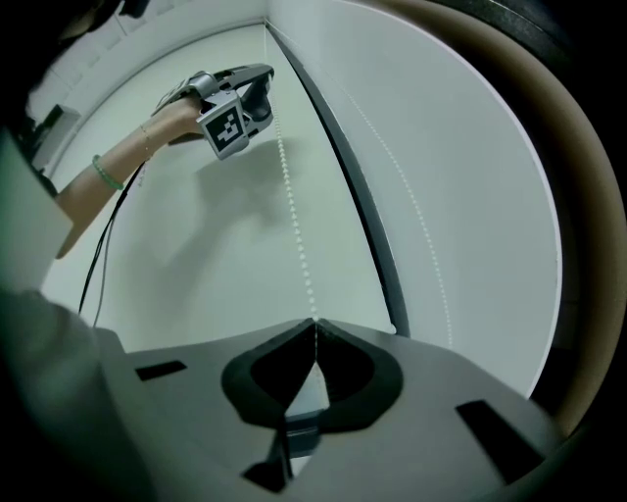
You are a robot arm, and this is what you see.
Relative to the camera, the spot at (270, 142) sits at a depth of 10.7 in.
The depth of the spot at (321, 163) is 11.3 in.
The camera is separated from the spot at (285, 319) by 9.5 in.
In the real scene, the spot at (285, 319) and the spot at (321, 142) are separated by 14.7 in, point to point.
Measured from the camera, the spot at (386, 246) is 10.9 in away.
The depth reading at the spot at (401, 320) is 10.8 in.
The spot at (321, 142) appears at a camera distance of 11.6 in.
